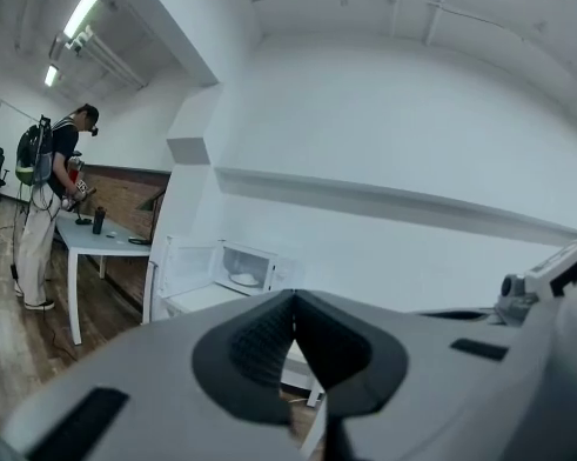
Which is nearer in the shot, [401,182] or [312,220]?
[401,182]

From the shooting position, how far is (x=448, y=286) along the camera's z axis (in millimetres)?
901

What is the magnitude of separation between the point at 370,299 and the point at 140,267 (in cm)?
192.5

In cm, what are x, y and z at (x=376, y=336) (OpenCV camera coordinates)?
(2.9, 3.7, 5.4)

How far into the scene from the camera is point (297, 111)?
1.079m

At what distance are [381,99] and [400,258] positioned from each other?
1.095 metres

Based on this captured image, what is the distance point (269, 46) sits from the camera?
1230mm

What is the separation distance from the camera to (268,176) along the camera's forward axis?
3.952 feet

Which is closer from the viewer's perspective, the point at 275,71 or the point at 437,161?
the point at 437,161

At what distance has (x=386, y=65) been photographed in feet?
3.072

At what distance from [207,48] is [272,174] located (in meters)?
1.093

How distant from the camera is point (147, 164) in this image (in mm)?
1502

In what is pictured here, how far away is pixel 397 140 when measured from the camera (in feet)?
2.957

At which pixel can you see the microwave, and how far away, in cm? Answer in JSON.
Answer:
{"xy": [248, 265], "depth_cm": 117.6}

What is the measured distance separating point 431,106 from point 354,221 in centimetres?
102.8

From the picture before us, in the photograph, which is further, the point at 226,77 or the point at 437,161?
the point at 226,77

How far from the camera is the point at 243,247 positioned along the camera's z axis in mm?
940

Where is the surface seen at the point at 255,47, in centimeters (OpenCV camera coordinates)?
(-37.5, -186.4, 124.8)
